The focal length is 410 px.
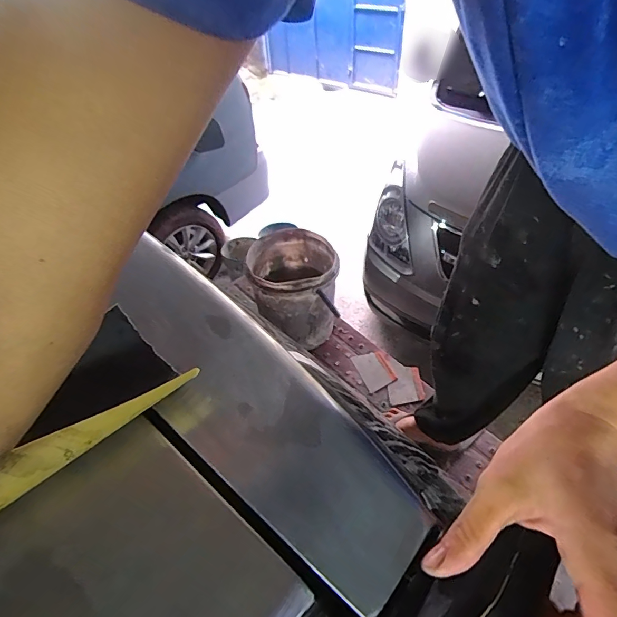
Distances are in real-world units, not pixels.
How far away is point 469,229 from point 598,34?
0.494 m

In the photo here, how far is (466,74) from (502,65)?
231.4 centimetres

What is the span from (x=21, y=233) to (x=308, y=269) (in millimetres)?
1300

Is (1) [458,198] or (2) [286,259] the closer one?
(2) [286,259]

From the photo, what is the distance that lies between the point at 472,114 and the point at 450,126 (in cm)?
12.4

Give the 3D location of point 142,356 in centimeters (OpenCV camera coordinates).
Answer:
(-12.7, 3.6, 31.0)

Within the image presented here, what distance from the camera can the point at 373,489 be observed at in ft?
0.867

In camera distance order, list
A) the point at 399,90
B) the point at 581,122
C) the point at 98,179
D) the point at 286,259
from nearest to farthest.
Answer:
the point at 98,179 → the point at 581,122 → the point at 286,259 → the point at 399,90

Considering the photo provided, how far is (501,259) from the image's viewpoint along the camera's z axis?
0.589 m

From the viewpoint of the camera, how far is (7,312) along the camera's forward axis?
142mm

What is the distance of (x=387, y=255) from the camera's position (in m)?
2.152

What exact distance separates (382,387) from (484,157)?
1.457 m

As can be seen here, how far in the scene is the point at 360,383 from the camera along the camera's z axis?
123.8 centimetres

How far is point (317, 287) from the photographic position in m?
1.147

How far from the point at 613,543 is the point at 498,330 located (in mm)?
521

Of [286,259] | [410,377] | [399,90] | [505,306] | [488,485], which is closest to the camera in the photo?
[488,485]

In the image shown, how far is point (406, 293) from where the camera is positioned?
85.42 inches

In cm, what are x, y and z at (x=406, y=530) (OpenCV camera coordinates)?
(6.0, 13.5, 24.8)

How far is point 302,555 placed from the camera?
235 mm

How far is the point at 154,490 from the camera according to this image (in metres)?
0.248

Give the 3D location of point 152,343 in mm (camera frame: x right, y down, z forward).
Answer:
(-121, 27, 316)

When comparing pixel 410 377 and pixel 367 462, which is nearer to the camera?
pixel 367 462

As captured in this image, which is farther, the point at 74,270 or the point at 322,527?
the point at 322,527
